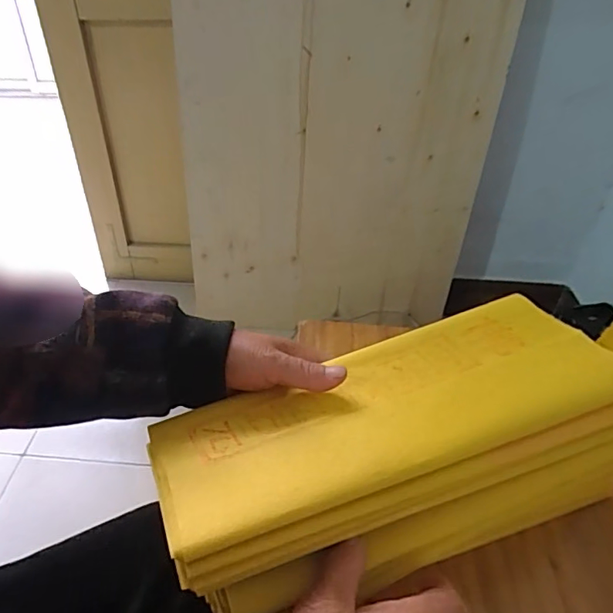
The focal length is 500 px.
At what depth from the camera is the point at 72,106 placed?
3.367ft

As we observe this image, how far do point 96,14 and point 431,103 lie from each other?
669 mm

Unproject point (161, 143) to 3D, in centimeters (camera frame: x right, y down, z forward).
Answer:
(-31.5, -35.0, 104.6)

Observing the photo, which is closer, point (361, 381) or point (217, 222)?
point (361, 381)

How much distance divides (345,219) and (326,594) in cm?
91.8

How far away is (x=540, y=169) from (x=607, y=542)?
0.930 m

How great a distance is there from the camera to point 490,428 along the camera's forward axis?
31.8 centimetres

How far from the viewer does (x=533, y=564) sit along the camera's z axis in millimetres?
406

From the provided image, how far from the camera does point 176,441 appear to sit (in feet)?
1.058

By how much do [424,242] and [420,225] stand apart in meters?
0.040

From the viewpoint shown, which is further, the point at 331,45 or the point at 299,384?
the point at 331,45

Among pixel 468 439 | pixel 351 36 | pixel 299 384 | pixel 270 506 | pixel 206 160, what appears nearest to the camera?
pixel 270 506

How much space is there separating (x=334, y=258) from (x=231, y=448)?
865mm

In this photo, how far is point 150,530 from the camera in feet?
1.450

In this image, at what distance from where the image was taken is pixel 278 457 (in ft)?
0.999

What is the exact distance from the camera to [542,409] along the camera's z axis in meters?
0.330

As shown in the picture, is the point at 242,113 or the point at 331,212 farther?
the point at 331,212

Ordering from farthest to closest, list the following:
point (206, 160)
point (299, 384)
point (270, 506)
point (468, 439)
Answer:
1. point (206, 160)
2. point (299, 384)
3. point (468, 439)
4. point (270, 506)

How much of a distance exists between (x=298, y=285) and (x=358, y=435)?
2.848ft

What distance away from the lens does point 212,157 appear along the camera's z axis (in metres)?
1.044

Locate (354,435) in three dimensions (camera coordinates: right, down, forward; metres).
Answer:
(0.029, 0.081, 0.315)

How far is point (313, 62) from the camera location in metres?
0.922

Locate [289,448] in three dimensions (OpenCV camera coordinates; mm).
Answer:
(-12, 89, 311)
